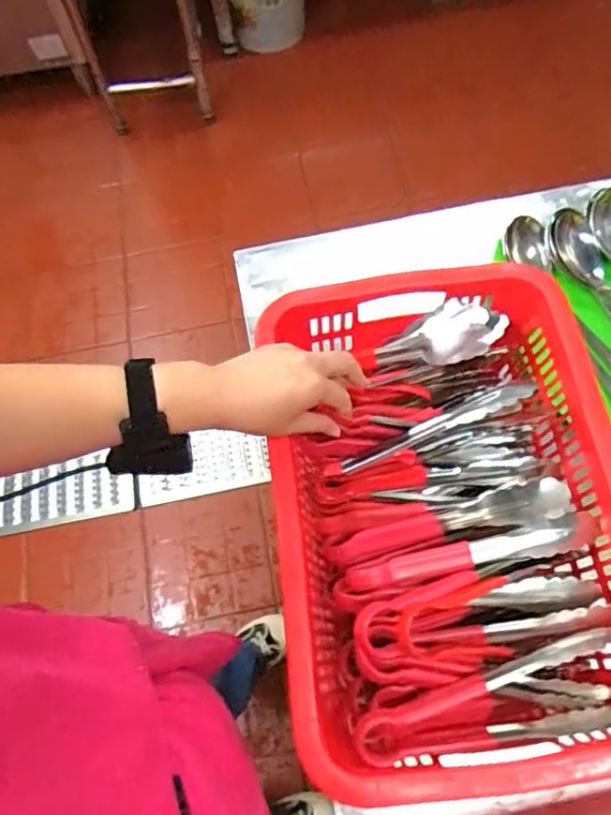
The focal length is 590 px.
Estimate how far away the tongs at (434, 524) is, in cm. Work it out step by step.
Edge pixels: (329, 550), (569, 493)
True span ≈ 23.2 cm
Apparent span = sqrt((569 - 329)^2 + (550 - 493)^2) = 247 px
Depth = focal length * true span / apparent span = 590 * 23.2 / 247 = 55.4 cm
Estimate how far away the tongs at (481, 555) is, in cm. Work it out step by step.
Edge pixels: (334, 594), (595, 523)
True span ≈ 24.4 cm
Apparent span = sqrt((595 - 334)^2 + (594 - 523)^2) = 270 px
Depth = focal length * true span / apparent span = 590 * 24.4 / 270 = 53.3 cm
